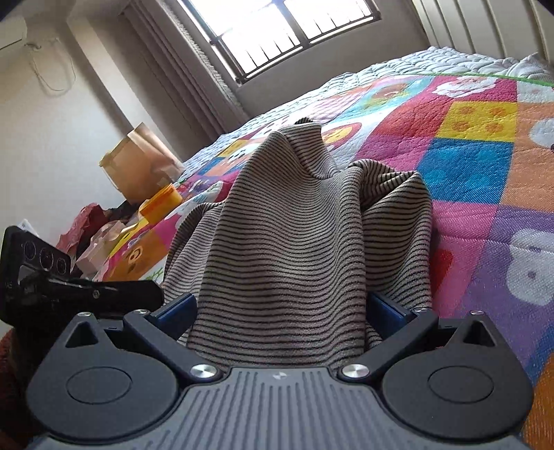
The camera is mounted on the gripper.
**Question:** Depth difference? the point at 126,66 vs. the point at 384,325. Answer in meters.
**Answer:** 1.612

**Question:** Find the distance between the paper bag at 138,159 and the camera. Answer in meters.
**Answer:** 1.123

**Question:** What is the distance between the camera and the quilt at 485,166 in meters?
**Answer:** 0.168

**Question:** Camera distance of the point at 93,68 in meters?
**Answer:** 1.426

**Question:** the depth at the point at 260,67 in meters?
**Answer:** 1.909

